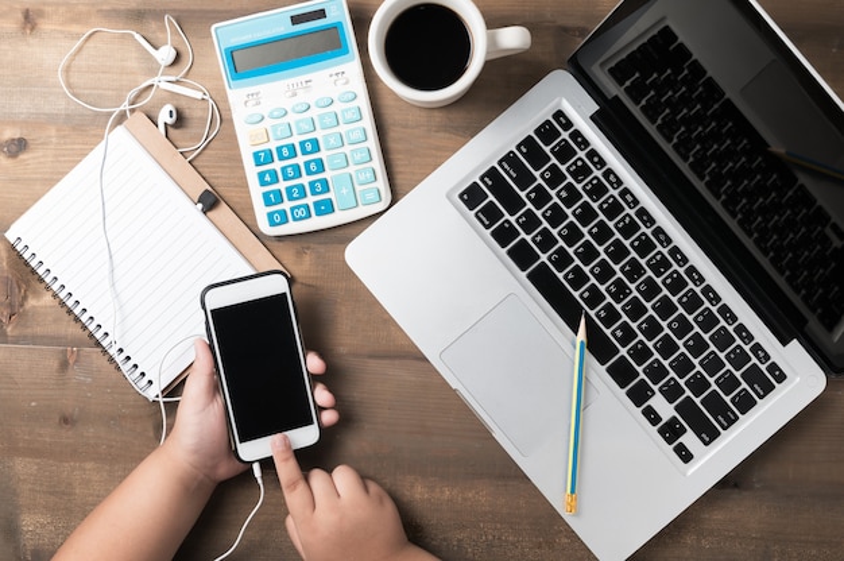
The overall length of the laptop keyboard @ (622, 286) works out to 0.27 m.
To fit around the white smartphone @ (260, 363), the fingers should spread 0.07 m.
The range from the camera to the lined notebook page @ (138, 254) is 0.86 m.
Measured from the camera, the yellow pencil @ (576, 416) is 0.81 m away.
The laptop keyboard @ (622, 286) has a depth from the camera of 0.82 m.
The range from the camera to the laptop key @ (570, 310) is 0.82 m.
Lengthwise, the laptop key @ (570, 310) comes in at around 0.09 m.
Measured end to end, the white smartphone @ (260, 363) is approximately 0.14 m.
